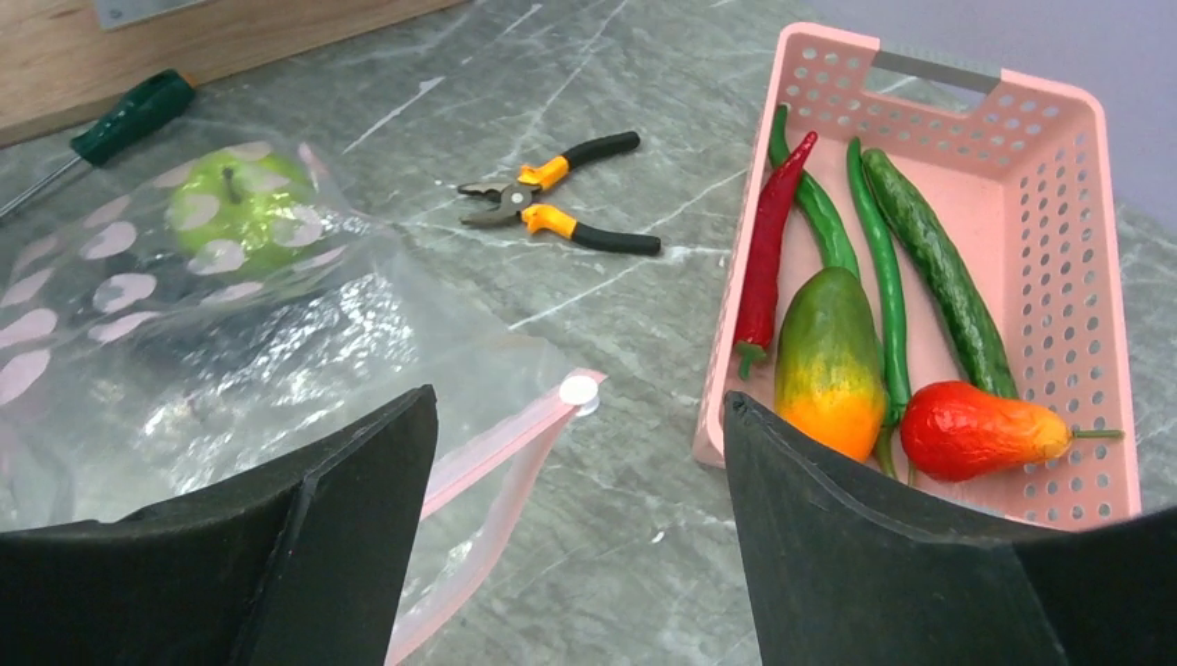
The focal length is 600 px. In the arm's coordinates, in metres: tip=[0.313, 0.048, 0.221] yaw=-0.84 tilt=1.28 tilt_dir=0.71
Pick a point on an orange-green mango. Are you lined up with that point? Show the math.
Orange-green mango: at (829, 364)
Where the gripper would land if lowered straight down: (570, 509)
Gap right in the picture ≈ 0.137 m
Gap up in the picture ≈ 0.069 m
Picture right, in the arm's axes = (cos(yaw), sin(yaw)) = (cos(-0.84), sin(-0.84)) = (0.667, -0.745)
Picture up, in the arm's axes = (-sin(yaw), cos(yaw)) = (0.745, 0.667)
Move = gap right × picture right + gap up × picture up = 0.137 × (0.667, -0.745) + 0.069 × (0.745, 0.667) = (0.143, -0.056) m
Target = tip + move = (0.313, 0.048) + (0.143, -0.056) = (0.456, -0.008) m
Length of the move = √(0.143² + (-0.056)²) = 0.154 m
Lined up (within 0.02 m)? 0.154 ≥ 0.02, so no
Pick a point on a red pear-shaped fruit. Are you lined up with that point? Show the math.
Red pear-shaped fruit: at (972, 430)
Where the gripper would land if lowered straight down: (570, 509)
Gap right in the picture ≈ 0.218 m
Gap up in the picture ≈ 0.036 m
Picture right, in the arm's axes = (cos(yaw), sin(yaw)) = (cos(-0.84), sin(-0.84)) = (0.667, -0.745)
Picture up, in the arm's axes = (-sin(yaw), cos(yaw)) = (0.745, 0.667)
Move = gap right × picture right + gap up × picture up = 0.218 × (0.667, -0.745) + 0.036 × (0.745, 0.667) = (0.172, -0.138) m
Target = tip + move = (0.313, 0.048) + (0.172, -0.138) = (0.485, -0.090) m
Length of the move = √(0.172² + (-0.138)²) = 0.221 m
Lined up (within 0.02 m)? 0.221 ≥ 0.02, so no
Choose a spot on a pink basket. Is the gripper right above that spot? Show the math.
Pink basket: at (1069, 181)
Where the gripper would land if lowered straight down: (570, 509)
Gap right in the picture ≈ 0.315 m
Gap up in the picture ≈ 0.196 m
Picture right, in the arm's axes = (cos(yaw), sin(yaw)) = (cos(-0.84), sin(-0.84)) = (0.667, -0.745)
Picture up, in the arm's axes = (-sin(yaw), cos(yaw)) = (0.745, 0.667)
Move = gap right × picture right + gap up × picture up = 0.315 × (0.667, -0.745) + 0.196 × (0.745, 0.667) = (0.356, -0.104) m
Target = tip + move = (0.313, 0.048) + (0.356, -0.104) = (0.669, -0.056) m
Length of the move = √(0.356² + (-0.104)²) = 0.371 m
Lined up (within 0.02 m)? 0.371 ≥ 0.02, so no
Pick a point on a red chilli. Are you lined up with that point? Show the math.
Red chilli: at (771, 243)
Where the gripper would land if lowered straight down: (570, 509)
Gap right in the picture ≈ 0.128 m
Gap up in the picture ≈ 0.166 m
Picture right, in the arm's axes = (cos(yaw), sin(yaw)) = (cos(-0.84), sin(-0.84)) = (0.667, -0.745)
Picture up, in the arm's axes = (-sin(yaw), cos(yaw)) = (0.745, 0.667)
Move = gap right × picture right + gap up × picture up = 0.128 × (0.667, -0.745) + 0.166 × (0.745, 0.667) = (0.209, 0.015) m
Target = tip + move = (0.313, 0.048) + (0.209, 0.015) = (0.522, 0.063) m
Length of the move = √(0.209² + 0.015²) = 0.210 m
Lined up (within 0.02 m)? 0.210 ≥ 0.02, so no
